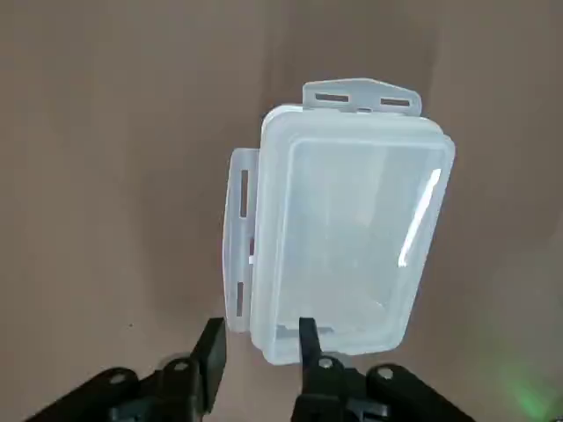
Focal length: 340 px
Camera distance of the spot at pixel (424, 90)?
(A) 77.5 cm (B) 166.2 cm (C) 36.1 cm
(C)
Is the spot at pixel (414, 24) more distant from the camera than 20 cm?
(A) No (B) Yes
(B)
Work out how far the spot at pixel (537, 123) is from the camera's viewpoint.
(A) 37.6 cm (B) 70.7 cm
(A)
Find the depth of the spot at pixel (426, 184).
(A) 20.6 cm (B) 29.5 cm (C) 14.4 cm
(B)
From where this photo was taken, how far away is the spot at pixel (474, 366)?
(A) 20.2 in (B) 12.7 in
(A)
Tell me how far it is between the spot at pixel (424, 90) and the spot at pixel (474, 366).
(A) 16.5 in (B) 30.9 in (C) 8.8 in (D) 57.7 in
(A)
